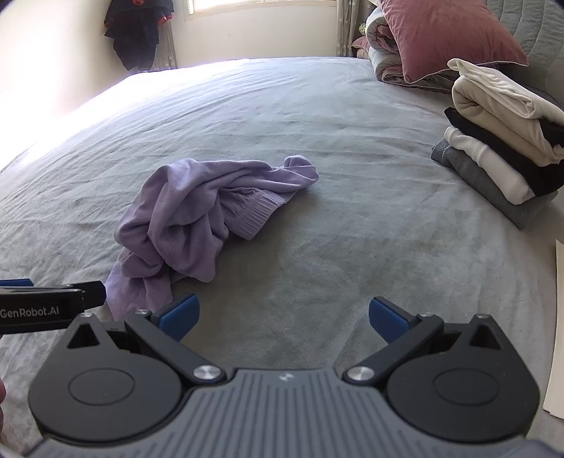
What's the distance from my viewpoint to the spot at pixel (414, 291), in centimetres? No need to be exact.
20 centimetres
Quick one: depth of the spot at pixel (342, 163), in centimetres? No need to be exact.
35 centimetres
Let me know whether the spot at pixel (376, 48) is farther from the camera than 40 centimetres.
yes
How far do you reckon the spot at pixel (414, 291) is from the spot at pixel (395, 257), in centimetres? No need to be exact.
4 centimetres
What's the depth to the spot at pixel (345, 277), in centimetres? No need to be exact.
21 centimetres
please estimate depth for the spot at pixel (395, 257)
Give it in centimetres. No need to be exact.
22 centimetres
